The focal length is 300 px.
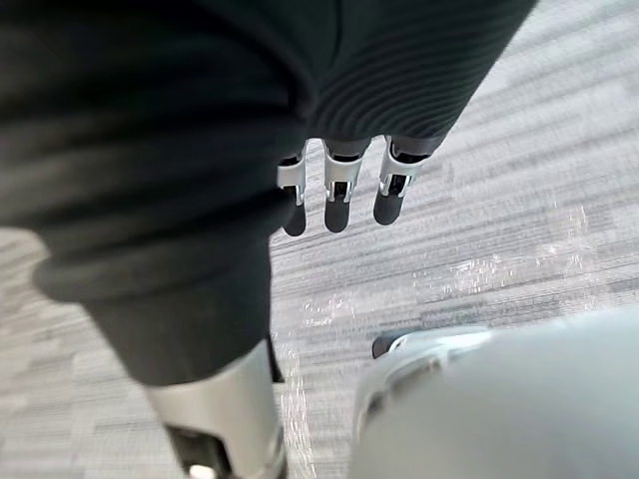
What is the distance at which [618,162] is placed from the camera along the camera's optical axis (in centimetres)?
46.8

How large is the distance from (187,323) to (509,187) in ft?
1.940

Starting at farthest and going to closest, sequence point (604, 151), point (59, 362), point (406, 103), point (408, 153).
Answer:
point (59, 362) → point (604, 151) → point (408, 153) → point (406, 103)

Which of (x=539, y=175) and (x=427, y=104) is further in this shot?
(x=539, y=175)

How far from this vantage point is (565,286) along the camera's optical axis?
468 mm

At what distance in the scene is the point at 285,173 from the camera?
5.63 inches

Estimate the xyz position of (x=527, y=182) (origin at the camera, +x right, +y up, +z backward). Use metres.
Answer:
(0.359, 0.117, -0.505)

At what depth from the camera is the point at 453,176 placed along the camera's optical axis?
1.781 feet

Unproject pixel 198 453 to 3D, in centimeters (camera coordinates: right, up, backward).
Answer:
(-2.4, -4.3, -6.4)

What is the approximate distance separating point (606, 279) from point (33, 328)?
143.4cm

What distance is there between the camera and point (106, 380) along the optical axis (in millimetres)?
781

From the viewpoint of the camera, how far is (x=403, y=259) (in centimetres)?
54.7

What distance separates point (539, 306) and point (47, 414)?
1230 mm

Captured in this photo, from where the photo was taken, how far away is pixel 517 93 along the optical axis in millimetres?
528

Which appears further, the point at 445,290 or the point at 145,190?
the point at 445,290

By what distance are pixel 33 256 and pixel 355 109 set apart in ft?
4.453

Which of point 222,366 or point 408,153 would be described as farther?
point 408,153

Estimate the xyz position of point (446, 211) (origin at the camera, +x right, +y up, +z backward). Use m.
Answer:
(0.239, 0.073, -0.538)

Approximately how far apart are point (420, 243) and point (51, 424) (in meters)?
1.091

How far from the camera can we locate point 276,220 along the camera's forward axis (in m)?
0.065

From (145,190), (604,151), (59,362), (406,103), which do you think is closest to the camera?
(145,190)

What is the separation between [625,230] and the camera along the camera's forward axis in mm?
454

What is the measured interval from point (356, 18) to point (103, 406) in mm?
996
